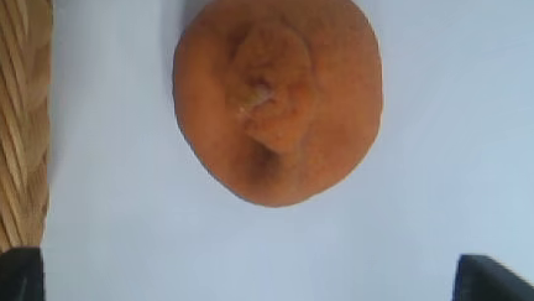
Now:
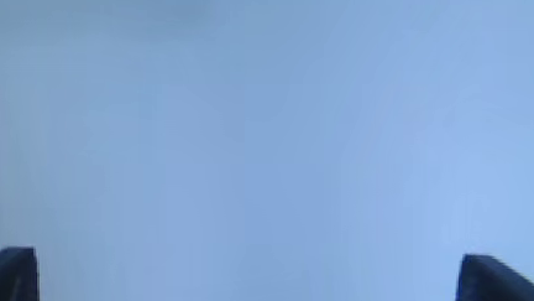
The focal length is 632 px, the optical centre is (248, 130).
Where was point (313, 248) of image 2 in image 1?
[451, 111]
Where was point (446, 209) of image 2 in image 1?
out of view
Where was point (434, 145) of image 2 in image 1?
out of view
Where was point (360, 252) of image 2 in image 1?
[503, 124]
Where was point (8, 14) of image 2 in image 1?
out of view
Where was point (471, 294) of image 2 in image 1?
on the gripper
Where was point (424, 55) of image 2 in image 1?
out of view
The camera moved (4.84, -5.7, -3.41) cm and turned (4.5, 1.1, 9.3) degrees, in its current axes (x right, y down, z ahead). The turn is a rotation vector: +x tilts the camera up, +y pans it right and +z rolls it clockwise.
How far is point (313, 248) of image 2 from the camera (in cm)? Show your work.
Match in image 1: (451, 111)
Lens distortion: small
With the camera's turn undone = (451, 111) rotated by (-4.5, -1.1, -9.3) degrees = (436, 129)
Parallax in x = 436 − 313 = 123 px
Pixels from centre = 436 − 248 = 188 px
Depth = (focal length × move right − pixels from centre × move ahead) ÷ parallax = (632 × 4.84 − 188 × (-3.41)) ÷ 123 = (3058.88 − (-641.08)) ÷ 123 = 3699.96 ÷ 123 = 30.1 cm
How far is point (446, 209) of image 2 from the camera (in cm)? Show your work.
Match in image 1: out of view, so can't triangulate
Depth by eye ≈ 30.3 cm
